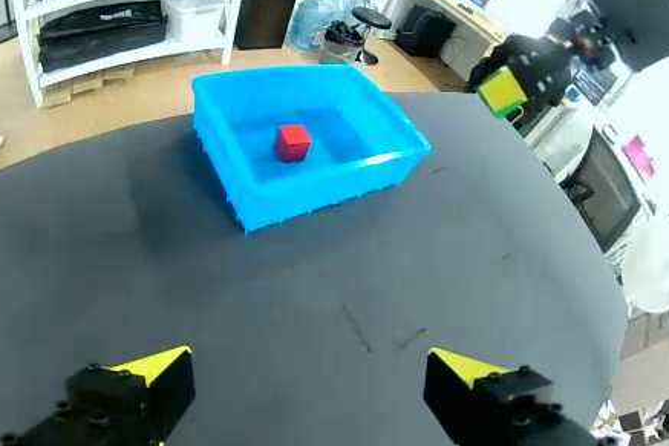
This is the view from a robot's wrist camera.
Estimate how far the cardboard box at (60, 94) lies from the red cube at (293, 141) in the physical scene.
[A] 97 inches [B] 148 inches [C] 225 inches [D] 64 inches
[D]
